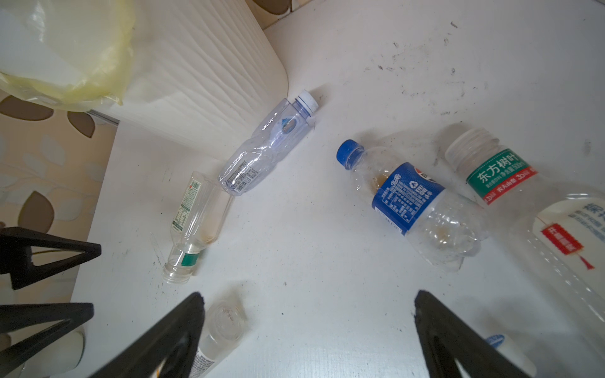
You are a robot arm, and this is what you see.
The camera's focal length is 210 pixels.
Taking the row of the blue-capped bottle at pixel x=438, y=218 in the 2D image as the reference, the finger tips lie below it.
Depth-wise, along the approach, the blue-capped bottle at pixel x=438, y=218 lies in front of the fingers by 0.085 m.
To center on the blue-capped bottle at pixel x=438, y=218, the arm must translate right.
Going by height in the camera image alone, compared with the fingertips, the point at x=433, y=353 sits lower.
